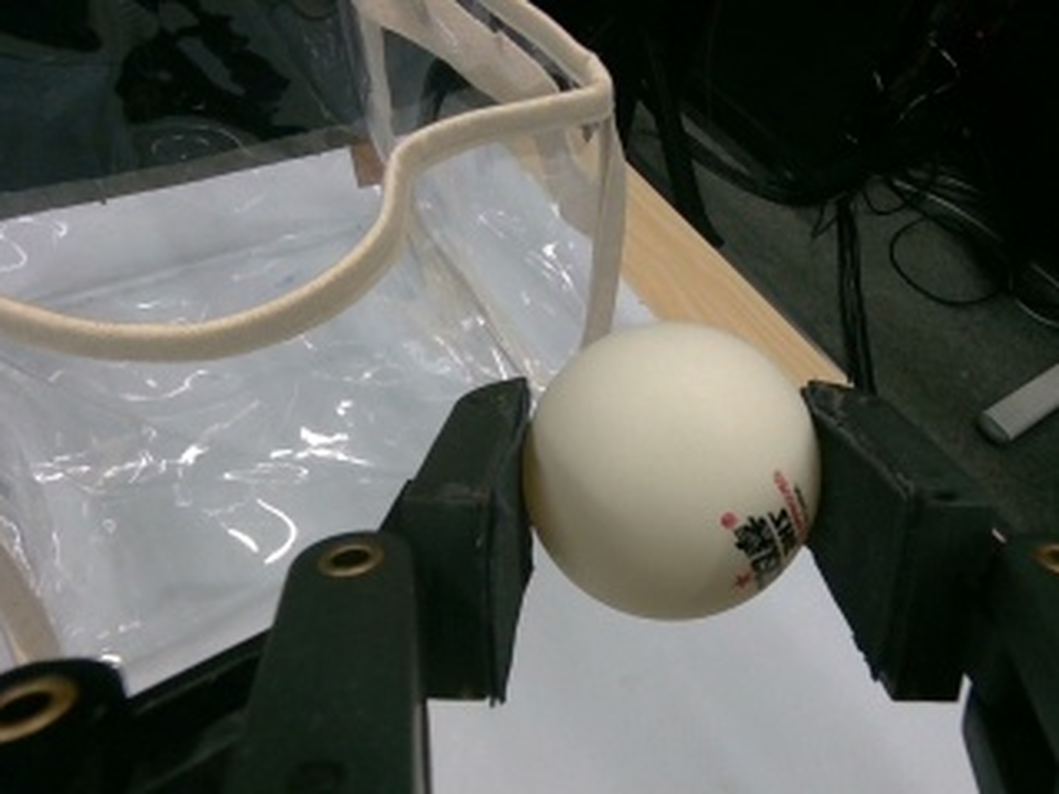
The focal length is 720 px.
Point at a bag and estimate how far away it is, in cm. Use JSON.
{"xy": [220, 296], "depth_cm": 38.5}
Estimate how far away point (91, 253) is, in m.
0.384
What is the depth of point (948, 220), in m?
1.674
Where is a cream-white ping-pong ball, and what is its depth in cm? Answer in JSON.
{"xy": [670, 461], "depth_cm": 8.0}
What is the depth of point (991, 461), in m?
1.263
